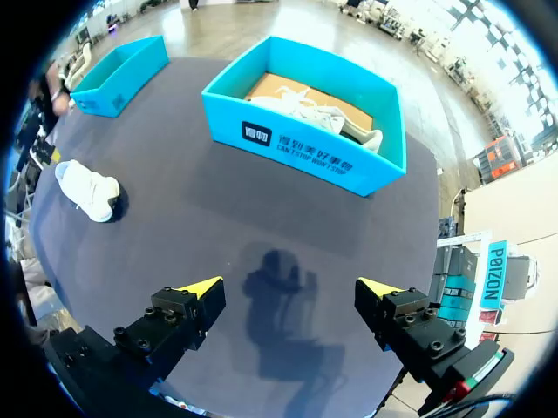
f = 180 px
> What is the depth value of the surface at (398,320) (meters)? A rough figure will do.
about 0.06 meters
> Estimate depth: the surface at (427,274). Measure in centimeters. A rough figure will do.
about 40 centimeters
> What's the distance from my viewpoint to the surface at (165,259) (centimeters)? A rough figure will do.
about 29 centimeters
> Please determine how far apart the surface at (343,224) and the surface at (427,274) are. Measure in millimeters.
about 324 millimeters
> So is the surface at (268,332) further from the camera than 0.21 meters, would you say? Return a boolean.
true
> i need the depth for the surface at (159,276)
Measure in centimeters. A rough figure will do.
about 28 centimeters
